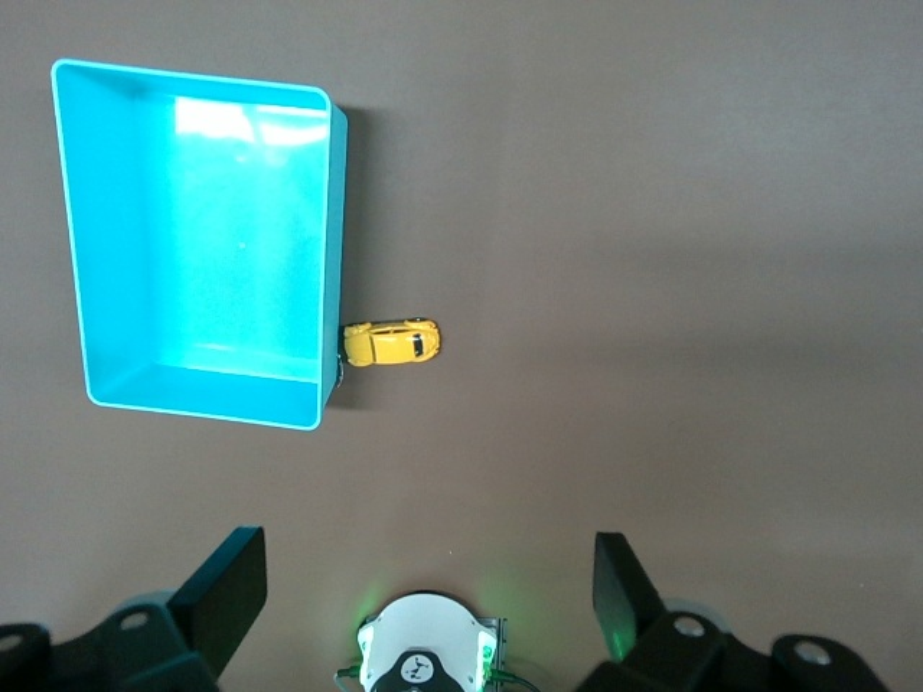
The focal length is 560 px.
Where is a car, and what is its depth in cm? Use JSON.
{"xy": [408, 339], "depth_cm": 60.5}
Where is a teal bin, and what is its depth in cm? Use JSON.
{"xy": [204, 180], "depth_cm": 59.3}
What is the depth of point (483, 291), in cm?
61.9
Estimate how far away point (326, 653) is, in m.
0.784
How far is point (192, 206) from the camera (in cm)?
60.1
